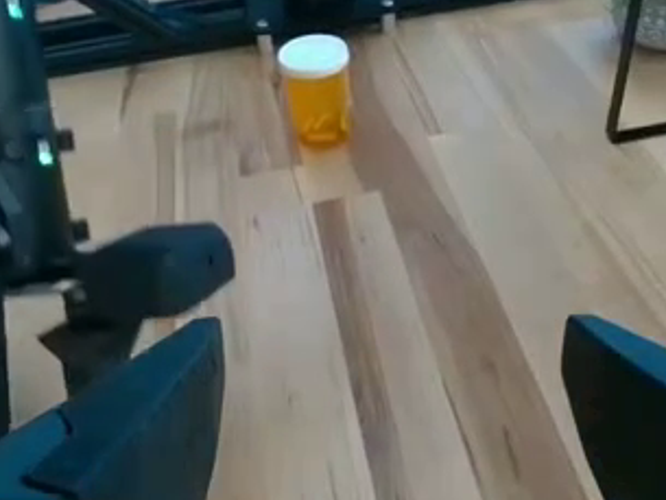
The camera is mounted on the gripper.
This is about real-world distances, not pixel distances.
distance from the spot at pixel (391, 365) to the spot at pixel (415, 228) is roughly 0.101 metres
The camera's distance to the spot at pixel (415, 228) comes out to 0.425 metres.
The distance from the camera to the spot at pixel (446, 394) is 0.342 metres.
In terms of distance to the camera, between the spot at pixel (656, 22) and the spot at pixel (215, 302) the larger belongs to the spot at pixel (656, 22).
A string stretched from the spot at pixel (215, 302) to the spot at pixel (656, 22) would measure 0.372 metres.
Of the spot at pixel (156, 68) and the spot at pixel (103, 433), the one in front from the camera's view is the spot at pixel (103, 433).
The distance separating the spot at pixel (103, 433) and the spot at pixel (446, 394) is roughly 0.288 metres.
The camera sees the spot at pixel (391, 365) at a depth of 0.356 metres.
